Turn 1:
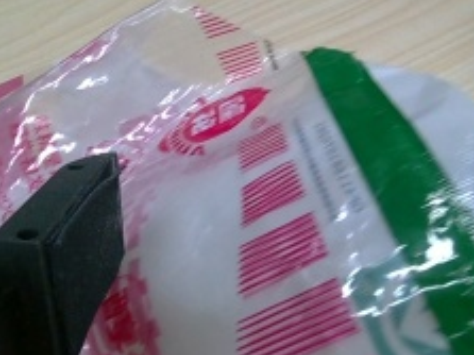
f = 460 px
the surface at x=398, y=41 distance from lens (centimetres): 23
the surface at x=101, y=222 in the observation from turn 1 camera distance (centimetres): 9
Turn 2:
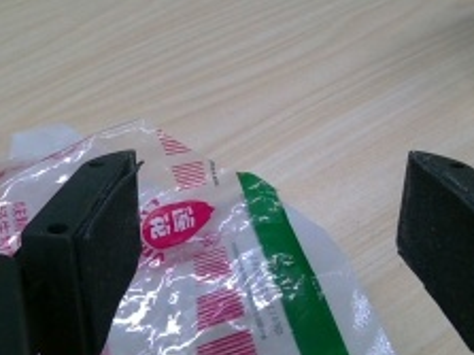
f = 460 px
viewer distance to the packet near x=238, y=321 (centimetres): 12
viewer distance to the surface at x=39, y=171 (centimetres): 15
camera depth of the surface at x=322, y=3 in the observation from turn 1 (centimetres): 25
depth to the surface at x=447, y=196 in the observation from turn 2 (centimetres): 8
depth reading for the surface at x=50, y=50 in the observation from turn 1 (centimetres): 25
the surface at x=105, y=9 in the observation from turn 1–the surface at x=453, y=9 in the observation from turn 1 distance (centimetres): 19
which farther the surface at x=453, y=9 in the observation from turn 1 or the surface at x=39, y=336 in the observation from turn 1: surface at x=453, y=9 in the observation from turn 1
